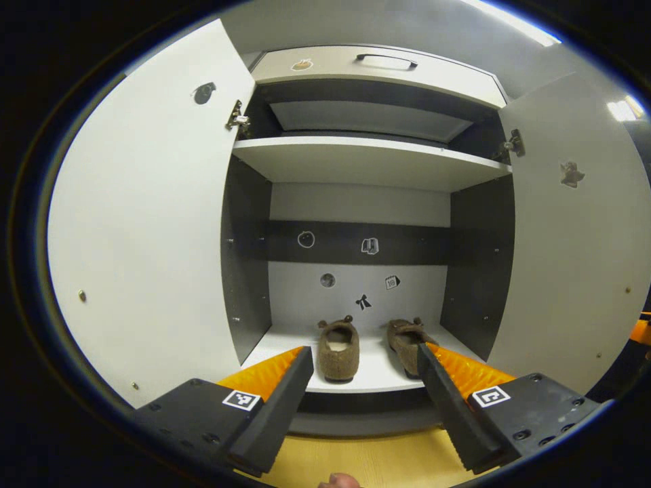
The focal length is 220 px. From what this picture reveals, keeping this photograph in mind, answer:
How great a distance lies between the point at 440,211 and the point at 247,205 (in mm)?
495

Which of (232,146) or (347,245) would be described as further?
(347,245)

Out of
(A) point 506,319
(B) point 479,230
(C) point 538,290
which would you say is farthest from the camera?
(B) point 479,230

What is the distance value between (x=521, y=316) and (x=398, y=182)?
0.431 m

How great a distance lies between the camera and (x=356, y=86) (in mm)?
325

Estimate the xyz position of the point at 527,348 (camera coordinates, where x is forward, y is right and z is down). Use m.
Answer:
(0.181, 0.297, 0.185)

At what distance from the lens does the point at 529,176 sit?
0.719ft

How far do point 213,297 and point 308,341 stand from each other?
293mm

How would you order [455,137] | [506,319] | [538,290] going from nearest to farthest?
[538,290] → [506,319] → [455,137]

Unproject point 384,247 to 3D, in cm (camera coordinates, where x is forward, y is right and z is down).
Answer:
(54.9, 15.2, 0.9)

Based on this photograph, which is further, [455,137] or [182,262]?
[455,137]

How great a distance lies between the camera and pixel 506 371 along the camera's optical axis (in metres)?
0.206

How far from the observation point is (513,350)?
211mm

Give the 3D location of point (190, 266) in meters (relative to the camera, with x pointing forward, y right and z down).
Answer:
(0.229, -0.168, 0.030)

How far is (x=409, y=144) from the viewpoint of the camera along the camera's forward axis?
30.5 cm

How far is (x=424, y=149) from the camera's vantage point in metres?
0.303

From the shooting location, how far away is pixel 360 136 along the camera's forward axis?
53.7cm

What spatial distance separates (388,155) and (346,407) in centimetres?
65.5

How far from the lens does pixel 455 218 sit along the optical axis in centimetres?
50.3

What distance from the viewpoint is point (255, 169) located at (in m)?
0.432

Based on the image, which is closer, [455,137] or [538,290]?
[538,290]

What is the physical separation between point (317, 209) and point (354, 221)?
0.334ft

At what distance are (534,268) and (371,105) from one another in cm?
50.4
